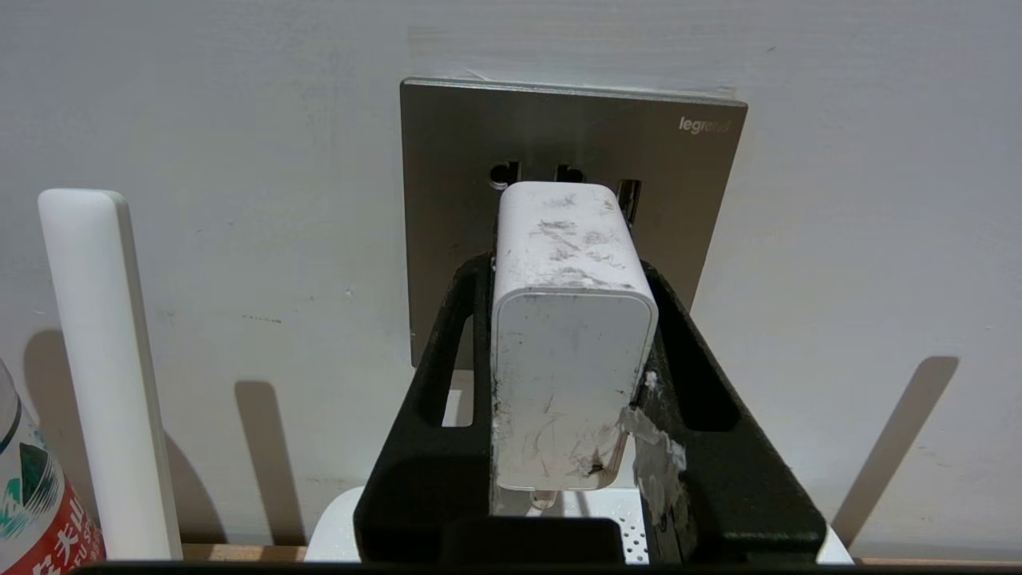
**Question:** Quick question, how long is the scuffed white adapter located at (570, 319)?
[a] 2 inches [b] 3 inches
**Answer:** [b] 3 inches

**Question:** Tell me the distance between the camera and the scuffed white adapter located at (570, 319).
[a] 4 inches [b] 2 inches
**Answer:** [a] 4 inches

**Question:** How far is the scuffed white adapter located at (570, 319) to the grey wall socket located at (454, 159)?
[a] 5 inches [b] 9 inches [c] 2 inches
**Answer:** [c] 2 inches

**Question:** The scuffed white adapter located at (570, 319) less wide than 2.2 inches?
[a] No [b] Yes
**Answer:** [b] Yes

